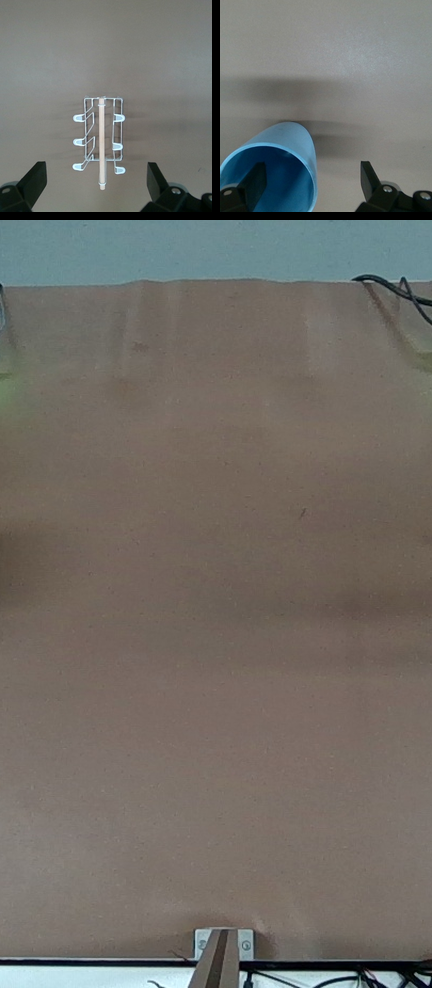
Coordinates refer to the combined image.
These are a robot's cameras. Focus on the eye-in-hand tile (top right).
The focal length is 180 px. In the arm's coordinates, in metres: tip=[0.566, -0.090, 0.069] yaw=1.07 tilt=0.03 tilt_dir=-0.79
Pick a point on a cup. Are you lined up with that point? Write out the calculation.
Cup: at (289, 147)
Going straight down, the gripper lands at: (313, 166)
Offset right in the image ≈ -0.015 m
Offset up in the image ≈ 0.030 m
Image right, in the arm's axes = (cos(yaw), sin(yaw)) = (cos(1.07), sin(1.07)) = (0.480, 0.877)
Image up, in the arm's axes = (-sin(yaw), cos(yaw)) = (-0.877, 0.480)
Move = offset right × image right + offset up × image up = -0.015 × (0.480, 0.877) + 0.030 × (-0.877, 0.480) = (-0.034, 0.001) m
Goal = tip + move = (0.566, -0.090) + (-0.034, 0.001) = (0.532, -0.089) m
Length of the move = √((-0.034)² + 0.001²) = 0.034 m
Lined up (within 0.02 m)? 0.034 ≥ 0.02, so no
